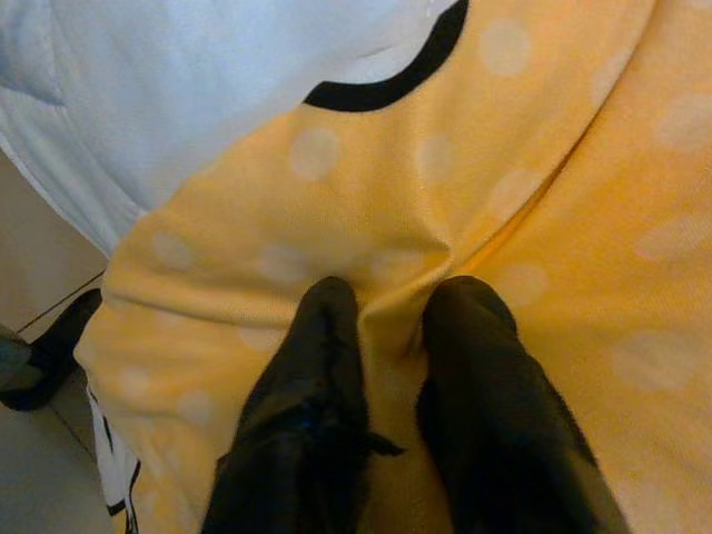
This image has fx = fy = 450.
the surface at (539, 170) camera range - 3 inches
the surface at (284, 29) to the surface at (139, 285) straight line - 3 inches
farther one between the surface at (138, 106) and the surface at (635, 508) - the surface at (138, 106)
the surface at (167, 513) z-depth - 5 inches
